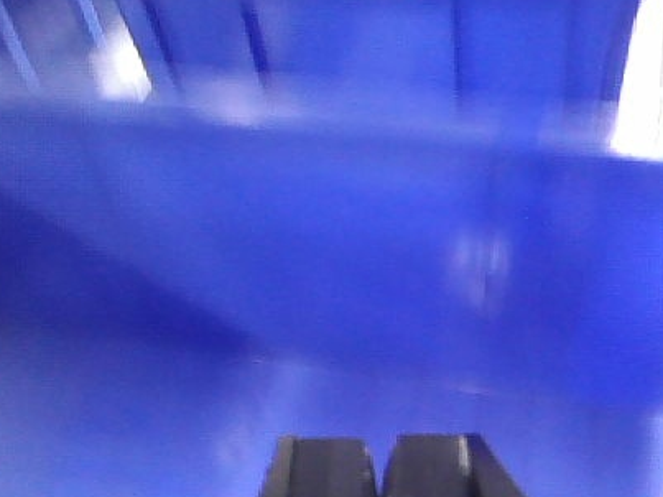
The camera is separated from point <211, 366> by 498 millimetres.
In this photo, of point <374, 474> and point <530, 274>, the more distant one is point <530, 274>.
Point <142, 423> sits 479 millimetres from the camera.
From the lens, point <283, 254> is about 428 millimetres away.
